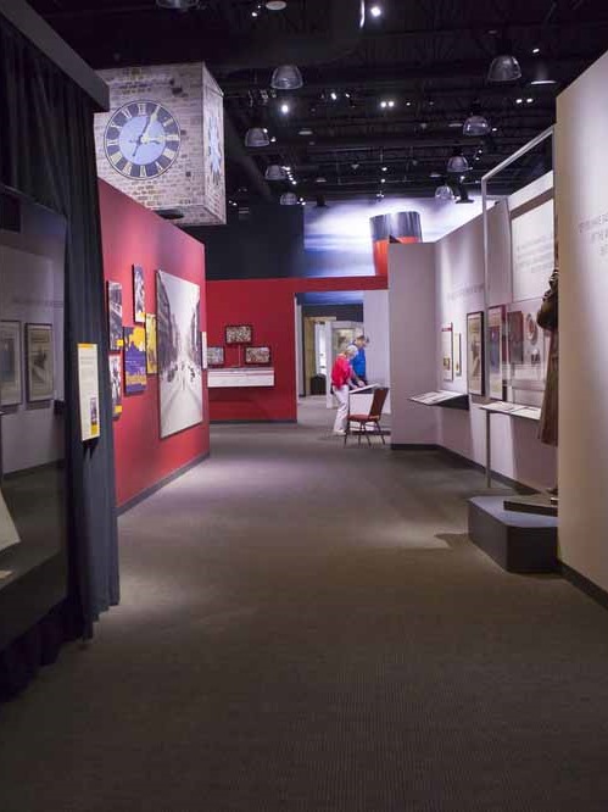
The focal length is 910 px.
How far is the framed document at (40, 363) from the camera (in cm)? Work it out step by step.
Endpoints: (39, 324), (41, 401)
Real span ~ 33.5 cm
Span in pixels = sqrt((41 - 39)**2 + (401 - 324)**2) = 77 px
Depth = focal length * real span / span in pixels = 910 * 33.5 / 77 = 395.9 cm
